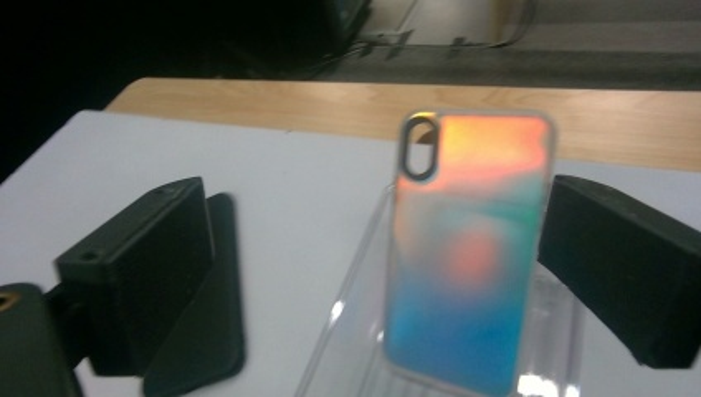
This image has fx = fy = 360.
Between the surface at (680, 126) and the iridescent phone case at (472, 248), which is at greater depth?
The surface at (680, 126).

Please verify whether the lens is less than 30cm from the surface at (400, 278).
Yes.

Would you say the surface at (324, 65) is behind the surface at (496, 19), depth-wise, from the camera's view?
Yes.

Less than 300cm between the lens and the surface at (554, 17)?
Yes.

quick q: the surface at (357, 275) under 10cm from the cam?
No.

